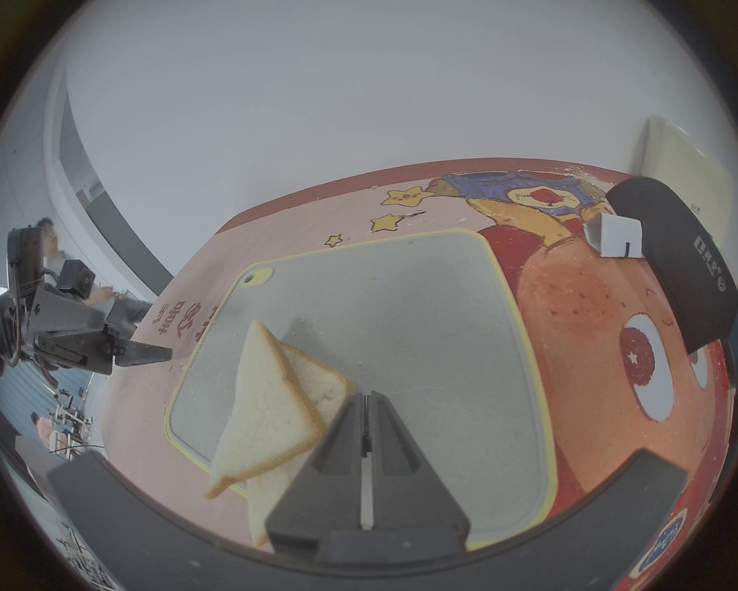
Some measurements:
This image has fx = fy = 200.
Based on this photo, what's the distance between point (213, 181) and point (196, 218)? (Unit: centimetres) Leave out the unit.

20.5

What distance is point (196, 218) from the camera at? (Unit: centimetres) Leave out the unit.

53.4

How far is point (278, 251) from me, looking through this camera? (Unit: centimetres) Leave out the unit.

23.6

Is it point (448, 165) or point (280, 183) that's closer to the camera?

point (448, 165)

